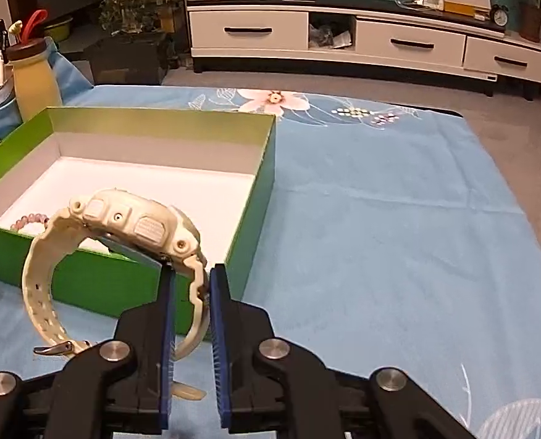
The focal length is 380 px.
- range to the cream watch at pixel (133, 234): 4.3 inches
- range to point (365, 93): 69.0 inches
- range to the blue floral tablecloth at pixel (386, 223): 13.9 inches
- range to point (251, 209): 10.4 inches
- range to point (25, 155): 14.2 inches
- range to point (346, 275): 12.0 inches
